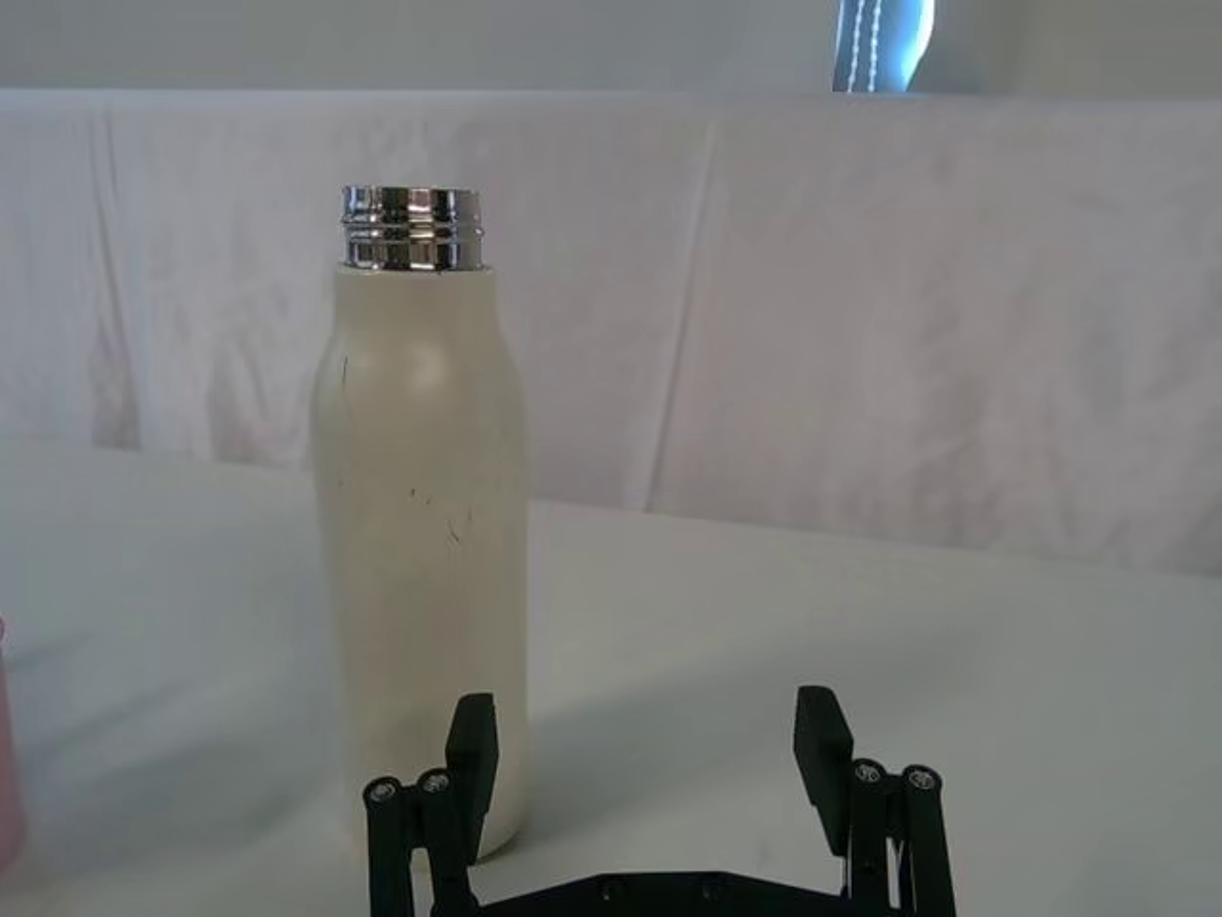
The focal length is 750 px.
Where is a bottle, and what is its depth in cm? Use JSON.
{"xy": [417, 386], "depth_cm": 20.5}
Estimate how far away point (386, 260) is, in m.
0.203
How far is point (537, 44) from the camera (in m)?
0.772
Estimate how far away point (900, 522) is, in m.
0.599
